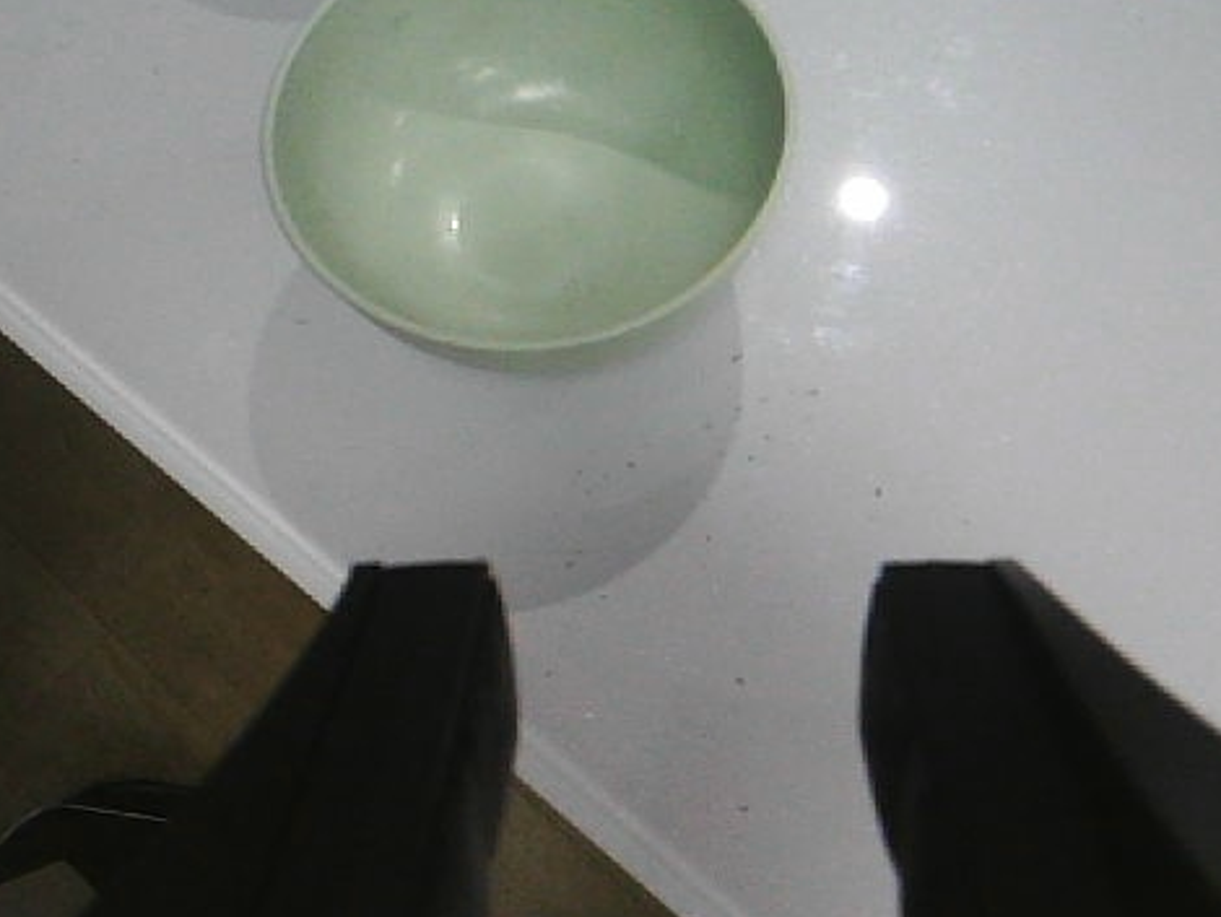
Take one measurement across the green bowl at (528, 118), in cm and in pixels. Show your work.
Real span ≈ 12.8 cm
Edges: (266, 133), (783, 133)
Apparent span = 783 - 266 = 517 px
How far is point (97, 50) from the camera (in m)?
0.41
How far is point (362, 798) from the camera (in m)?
0.08
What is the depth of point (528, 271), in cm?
36.0
